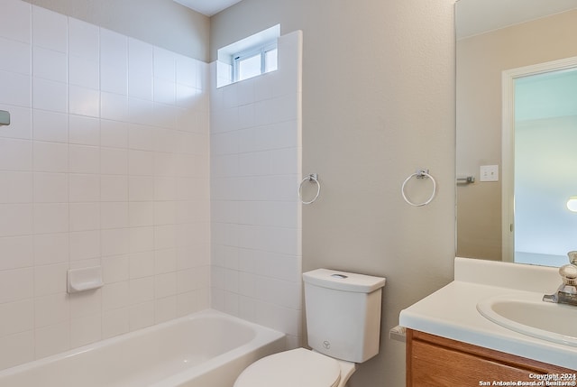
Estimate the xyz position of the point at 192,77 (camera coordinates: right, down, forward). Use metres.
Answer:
(-0.68, -0.82, 2.51)

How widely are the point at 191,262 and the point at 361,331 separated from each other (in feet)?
4.38

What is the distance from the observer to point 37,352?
5.84ft

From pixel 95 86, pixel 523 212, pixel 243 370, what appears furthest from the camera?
pixel 95 86

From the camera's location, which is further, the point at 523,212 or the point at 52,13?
the point at 52,13

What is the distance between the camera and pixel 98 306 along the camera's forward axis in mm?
2002

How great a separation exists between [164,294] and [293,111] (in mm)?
1433

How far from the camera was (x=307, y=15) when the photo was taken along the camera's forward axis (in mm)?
2029

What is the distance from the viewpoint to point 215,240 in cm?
255

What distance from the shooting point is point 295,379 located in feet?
4.74

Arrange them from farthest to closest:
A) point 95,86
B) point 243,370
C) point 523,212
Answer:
point 95,86 > point 243,370 > point 523,212

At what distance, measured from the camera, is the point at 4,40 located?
5.55 ft

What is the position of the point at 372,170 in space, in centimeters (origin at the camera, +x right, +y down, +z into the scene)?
(42, -11, 177)

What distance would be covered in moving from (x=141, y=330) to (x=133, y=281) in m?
0.31

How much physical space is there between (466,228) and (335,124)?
837mm

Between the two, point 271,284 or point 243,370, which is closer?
point 243,370

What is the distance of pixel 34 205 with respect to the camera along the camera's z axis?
1.78 m

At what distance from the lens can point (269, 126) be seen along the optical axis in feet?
7.21

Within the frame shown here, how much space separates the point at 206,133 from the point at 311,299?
1451mm

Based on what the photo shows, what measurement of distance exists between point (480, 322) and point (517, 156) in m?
0.71

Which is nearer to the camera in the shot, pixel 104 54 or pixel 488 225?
pixel 488 225

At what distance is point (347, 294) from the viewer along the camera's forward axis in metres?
1.64

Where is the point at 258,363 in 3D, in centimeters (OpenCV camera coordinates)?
(-14, 77, 160)
